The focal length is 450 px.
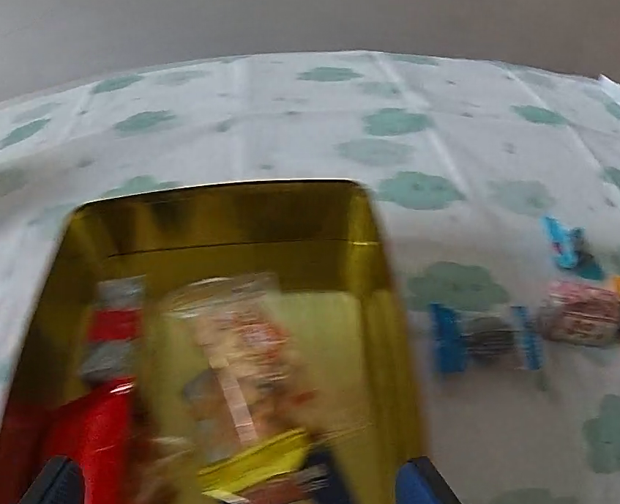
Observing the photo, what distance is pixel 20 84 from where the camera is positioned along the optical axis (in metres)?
1.061

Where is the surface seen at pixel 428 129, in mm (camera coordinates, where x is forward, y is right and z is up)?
(391, 108, 113)

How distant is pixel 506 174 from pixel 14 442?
384 mm

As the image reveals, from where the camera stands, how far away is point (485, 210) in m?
0.317

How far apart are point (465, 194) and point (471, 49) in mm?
1019

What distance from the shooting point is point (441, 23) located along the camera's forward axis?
107.0 centimetres

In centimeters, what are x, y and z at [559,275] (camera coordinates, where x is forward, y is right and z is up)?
(27.6, 17.2, -0.8)

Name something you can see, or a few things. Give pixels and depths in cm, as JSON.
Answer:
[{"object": "gold tin", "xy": [359, 224], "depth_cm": 26.0}]

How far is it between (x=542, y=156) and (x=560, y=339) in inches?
8.16

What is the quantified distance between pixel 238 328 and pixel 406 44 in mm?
1138

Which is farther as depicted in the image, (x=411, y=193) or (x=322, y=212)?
(x=411, y=193)

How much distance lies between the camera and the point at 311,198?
257mm

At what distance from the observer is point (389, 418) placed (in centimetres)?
20.6

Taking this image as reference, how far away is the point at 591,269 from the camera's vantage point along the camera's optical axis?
0.279 metres

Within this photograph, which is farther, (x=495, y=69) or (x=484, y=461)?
(x=495, y=69)

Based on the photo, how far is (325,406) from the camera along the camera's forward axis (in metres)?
0.178

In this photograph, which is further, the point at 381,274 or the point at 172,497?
the point at 381,274

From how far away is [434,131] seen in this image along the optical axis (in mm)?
389
